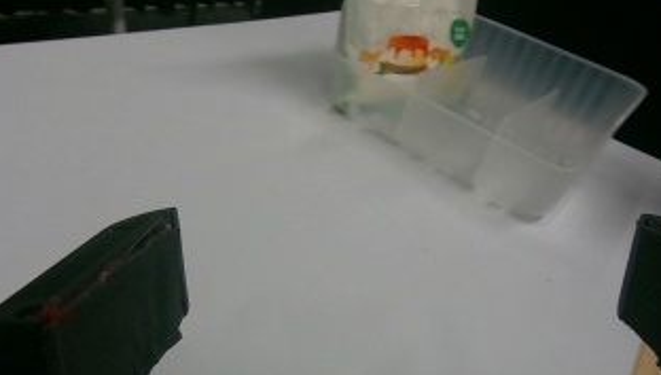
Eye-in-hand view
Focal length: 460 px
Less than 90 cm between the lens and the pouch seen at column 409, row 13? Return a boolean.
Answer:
True
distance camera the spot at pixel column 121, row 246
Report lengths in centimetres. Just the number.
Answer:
7.0
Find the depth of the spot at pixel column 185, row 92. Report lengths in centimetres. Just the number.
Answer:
39.8
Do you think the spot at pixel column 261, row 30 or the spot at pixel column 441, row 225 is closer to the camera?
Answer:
spot at pixel column 441, row 225
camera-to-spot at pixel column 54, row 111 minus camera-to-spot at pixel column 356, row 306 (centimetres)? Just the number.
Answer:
9.6
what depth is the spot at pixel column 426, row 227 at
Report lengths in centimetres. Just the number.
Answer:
30.6
